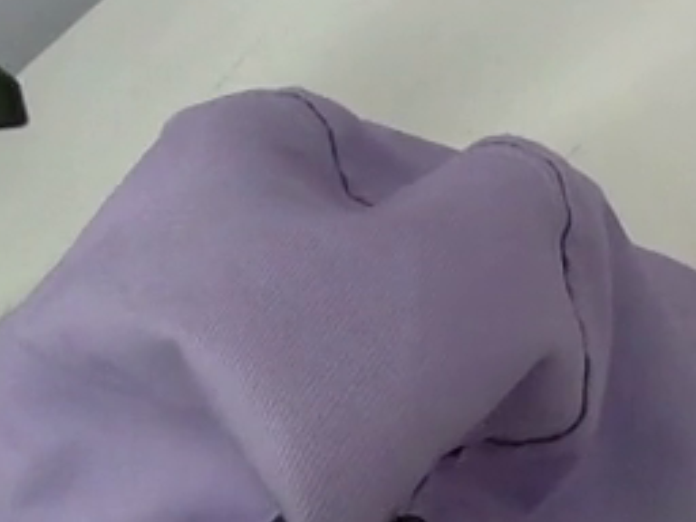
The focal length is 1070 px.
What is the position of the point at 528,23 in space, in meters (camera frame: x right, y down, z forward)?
(0.093, -0.121, 0.568)

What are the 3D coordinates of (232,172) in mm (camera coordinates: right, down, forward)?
(-17, -12, 157)

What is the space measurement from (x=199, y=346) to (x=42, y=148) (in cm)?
57.8

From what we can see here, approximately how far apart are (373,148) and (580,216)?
0.034 metres

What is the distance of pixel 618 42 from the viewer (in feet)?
1.772

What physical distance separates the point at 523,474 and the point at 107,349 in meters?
0.064

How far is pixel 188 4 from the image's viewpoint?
0.679 m

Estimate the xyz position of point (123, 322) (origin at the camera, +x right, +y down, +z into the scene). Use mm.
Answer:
(-31, 9, 146)

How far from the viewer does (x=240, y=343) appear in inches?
5.20

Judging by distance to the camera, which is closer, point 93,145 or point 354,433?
point 354,433

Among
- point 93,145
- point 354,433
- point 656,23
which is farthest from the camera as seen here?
point 93,145

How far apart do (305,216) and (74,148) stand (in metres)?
0.545

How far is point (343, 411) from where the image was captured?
0.126m

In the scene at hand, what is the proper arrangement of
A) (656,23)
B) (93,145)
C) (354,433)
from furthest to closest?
(93,145)
(656,23)
(354,433)

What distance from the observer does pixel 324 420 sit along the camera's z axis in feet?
0.407

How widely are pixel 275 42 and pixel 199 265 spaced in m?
0.506

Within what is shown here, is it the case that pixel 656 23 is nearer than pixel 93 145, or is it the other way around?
pixel 656 23

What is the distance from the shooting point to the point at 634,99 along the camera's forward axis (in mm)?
522

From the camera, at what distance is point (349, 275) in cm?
14.0

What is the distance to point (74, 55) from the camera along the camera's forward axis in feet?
2.309

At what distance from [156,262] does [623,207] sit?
38.4 cm

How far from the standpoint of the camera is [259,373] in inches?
5.06
